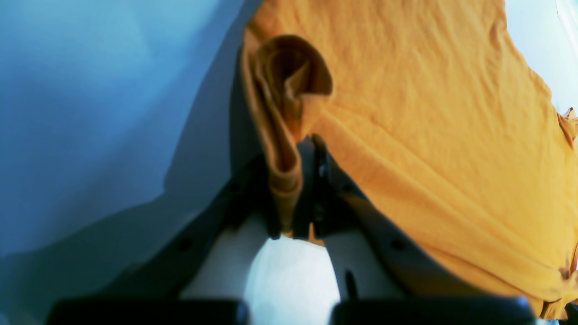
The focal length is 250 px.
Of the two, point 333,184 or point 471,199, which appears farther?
point 471,199

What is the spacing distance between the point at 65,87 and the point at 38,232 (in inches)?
2.05

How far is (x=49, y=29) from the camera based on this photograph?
3.39 inches

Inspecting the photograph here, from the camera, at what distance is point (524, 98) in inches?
10.35

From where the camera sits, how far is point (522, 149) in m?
0.253

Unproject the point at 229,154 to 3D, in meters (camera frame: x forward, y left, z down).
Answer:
(0.115, 0.030, -0.005)

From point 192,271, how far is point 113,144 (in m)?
0.069

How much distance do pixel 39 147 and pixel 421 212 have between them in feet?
0.663

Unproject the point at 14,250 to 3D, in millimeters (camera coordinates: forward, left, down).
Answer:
(80, 94, 29)

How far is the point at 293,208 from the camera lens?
0.096 metres

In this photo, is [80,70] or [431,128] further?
[431,128]

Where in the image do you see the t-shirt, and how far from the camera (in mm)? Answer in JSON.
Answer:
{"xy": [428, 135], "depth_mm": 183}

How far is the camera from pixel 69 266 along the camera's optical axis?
8.7 centimetres

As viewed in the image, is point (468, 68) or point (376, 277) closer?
point (376, 277)

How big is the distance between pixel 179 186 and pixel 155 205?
0.012 metres

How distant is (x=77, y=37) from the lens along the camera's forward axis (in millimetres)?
90

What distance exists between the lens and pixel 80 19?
0.090 m

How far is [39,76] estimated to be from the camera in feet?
0.277
